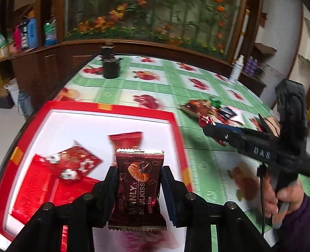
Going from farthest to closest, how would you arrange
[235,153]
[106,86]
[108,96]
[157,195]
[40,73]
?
[40,73], [106,86], [108,96], [235,153], [157,195]

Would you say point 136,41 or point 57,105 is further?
point 136,41

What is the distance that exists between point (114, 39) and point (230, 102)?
1.113m

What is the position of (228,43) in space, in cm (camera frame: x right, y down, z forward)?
(85.5, -92.6, 121.4)

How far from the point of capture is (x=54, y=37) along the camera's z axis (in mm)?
892

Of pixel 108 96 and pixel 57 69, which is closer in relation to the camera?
pixel 108 96

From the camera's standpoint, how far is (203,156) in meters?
0.246

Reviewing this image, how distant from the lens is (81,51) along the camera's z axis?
1.057 metres

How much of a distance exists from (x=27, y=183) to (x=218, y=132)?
274 mm

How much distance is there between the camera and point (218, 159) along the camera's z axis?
0.247 metres

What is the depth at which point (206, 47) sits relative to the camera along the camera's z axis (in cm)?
125.4

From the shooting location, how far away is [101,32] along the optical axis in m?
1.025

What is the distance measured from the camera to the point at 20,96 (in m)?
0.899

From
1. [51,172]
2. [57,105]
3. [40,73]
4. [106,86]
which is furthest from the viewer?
[40,73]

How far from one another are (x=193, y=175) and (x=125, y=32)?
53.10 inches

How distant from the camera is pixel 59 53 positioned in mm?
1006

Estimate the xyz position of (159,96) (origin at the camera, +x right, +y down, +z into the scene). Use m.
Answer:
(0.014, -0.080, 0.373)

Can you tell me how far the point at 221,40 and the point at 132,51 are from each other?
975 mm

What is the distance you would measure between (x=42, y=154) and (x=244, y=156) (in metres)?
0.397

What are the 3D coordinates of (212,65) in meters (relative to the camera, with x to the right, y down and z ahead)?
(0.621, -0.645, 1.313)

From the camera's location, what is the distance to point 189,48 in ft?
4.085

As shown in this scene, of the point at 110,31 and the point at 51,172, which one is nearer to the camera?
the point at 51,172

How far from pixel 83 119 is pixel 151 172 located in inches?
7.72
